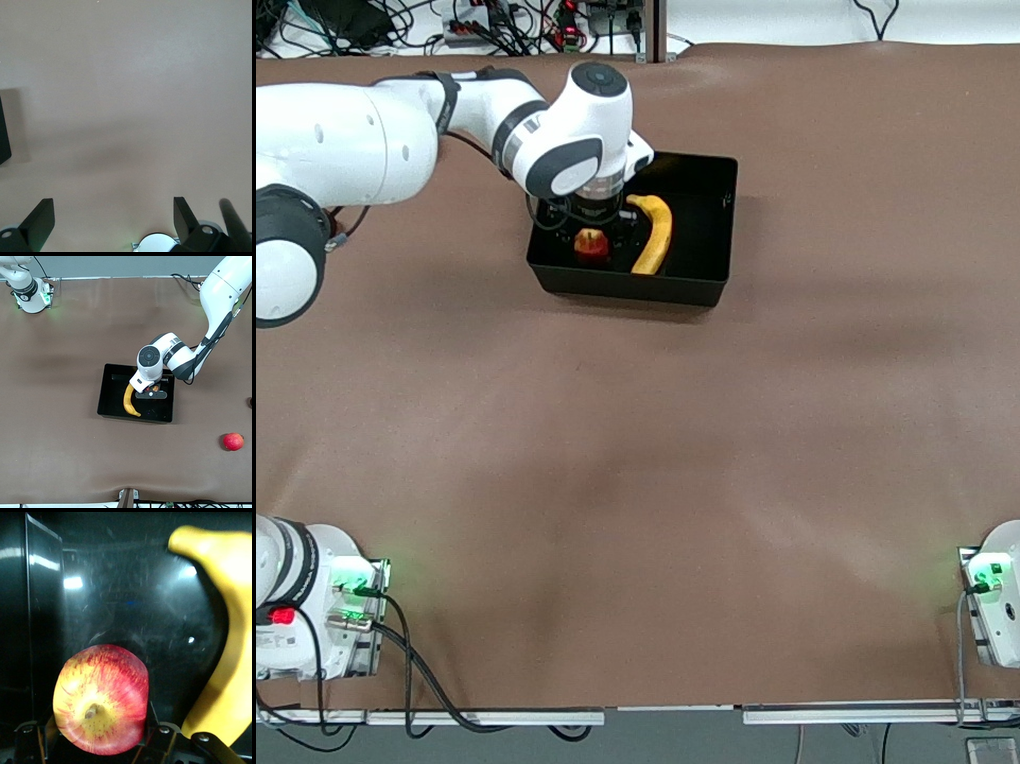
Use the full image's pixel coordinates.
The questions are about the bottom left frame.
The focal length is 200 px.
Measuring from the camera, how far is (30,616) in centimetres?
18.6

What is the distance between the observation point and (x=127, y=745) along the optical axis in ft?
0.408

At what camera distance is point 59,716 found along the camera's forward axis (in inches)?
4.91

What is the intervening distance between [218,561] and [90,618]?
4.33 inches

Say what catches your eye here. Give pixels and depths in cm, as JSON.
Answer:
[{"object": "apple", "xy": [100, 698], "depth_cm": 12.1}, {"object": "banana", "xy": [239, 643], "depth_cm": 15.1}, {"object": "box wall", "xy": [45, 617], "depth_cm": 18.6}]

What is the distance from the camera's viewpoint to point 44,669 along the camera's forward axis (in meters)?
0.196

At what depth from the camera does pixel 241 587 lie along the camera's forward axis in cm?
14.1

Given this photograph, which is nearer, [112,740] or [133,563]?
[112,740]

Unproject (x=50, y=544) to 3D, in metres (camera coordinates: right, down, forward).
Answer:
(-0.066, -0.081, 0.173)

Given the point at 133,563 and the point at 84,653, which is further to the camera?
the point at 133,563

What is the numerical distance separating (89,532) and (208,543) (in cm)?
9.4

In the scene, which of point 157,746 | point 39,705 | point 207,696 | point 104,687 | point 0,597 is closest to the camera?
point 157,746

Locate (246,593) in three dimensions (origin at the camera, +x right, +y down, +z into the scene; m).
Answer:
(0.080, -0.030, 0.140)

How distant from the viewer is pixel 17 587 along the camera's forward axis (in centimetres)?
16.8

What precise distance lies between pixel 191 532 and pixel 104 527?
6.9cm

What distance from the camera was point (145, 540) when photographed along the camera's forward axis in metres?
0.168

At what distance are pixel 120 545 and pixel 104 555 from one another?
15 mm

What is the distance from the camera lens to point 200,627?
0.179 meters
